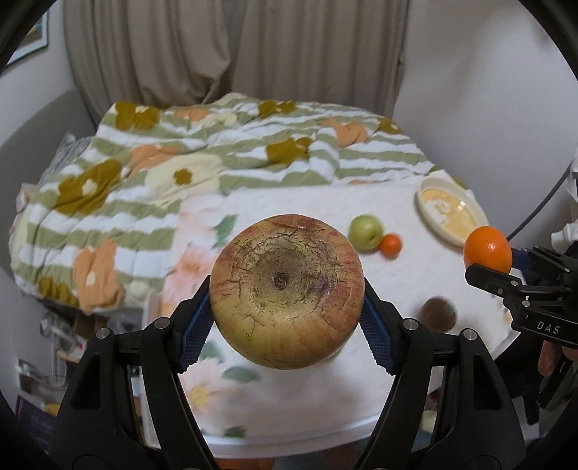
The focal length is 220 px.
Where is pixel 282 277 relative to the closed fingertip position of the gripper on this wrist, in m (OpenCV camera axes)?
(-0.002, -0.014, -0.049)

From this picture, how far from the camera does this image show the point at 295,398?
19.3 centimetres

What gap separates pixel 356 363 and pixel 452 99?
1.226 m

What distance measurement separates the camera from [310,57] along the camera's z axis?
1.102 metres

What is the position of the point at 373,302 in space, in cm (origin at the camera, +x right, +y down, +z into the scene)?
(3.6, 3.5, 8.5)

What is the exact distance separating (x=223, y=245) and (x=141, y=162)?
2.134 feet

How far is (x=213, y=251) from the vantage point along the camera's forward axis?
12.53 inches

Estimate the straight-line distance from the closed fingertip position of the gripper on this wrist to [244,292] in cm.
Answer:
5.3

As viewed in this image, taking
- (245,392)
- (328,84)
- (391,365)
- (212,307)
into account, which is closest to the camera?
(391,365)

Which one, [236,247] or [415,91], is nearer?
[236,247]

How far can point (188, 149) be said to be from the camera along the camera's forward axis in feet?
2.632

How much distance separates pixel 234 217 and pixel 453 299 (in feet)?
1.299

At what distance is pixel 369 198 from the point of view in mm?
419

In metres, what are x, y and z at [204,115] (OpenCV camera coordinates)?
(-0.403, -0.511, 0.939)

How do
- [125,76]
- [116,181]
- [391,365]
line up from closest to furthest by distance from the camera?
[391,365], [116,181], [125,76]

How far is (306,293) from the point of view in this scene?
7.8cm

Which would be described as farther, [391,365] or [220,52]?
[220,52]

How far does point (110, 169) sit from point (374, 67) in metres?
1.627

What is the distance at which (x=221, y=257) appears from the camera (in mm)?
93

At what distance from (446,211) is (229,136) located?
80.2 cm

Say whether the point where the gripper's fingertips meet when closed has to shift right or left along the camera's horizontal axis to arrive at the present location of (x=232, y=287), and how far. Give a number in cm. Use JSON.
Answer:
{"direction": "left", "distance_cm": 2.2}

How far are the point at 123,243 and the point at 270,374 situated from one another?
556 millimetres

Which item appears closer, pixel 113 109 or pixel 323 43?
pixel 113 109

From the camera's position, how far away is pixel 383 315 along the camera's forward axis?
0.077m

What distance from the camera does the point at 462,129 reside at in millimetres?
767

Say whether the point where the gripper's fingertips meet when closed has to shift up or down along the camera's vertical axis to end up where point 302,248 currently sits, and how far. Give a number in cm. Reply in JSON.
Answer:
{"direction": "up", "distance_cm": 2.4}

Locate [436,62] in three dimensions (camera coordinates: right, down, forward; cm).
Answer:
(81.5, -87.2, 77.3)
